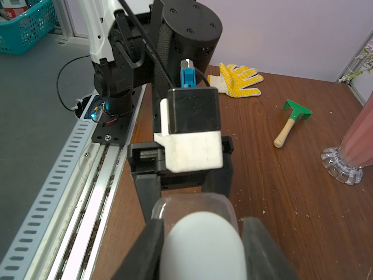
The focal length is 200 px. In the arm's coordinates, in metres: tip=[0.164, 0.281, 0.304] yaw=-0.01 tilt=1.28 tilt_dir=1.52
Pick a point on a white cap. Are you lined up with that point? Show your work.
White cap: at (204, 257)
Where the gripper would land if lowered straight down: (195, 230)
Error right in the image ≈ 0.000 m
Error up in the image ≈ -0.014 m
Image right, in the arm's axes = (cos(yaw), sin(yaw)) = (cos(-0.01), sin(-0.01)) = (1.000, -0.010)
Image up, in the arm's axes = (-sin(yaw), cos(yaw)) = (0.010, 1.000)
Move = error right × image right + error up × image up = 0.000 × (1.000, -0.010) + (-0.014) × (0.010, 1.000) = (0.000, -0.014) m
Target = tip + move = (0.164, 0.281) + (0.000, -0.014) = (0.164, 0.267) m
Distance to move = √(0.000² + (-0.014)²) = 0.014 m
Lined up (within 0.02 m)? 0.014 < 0.02, so yes
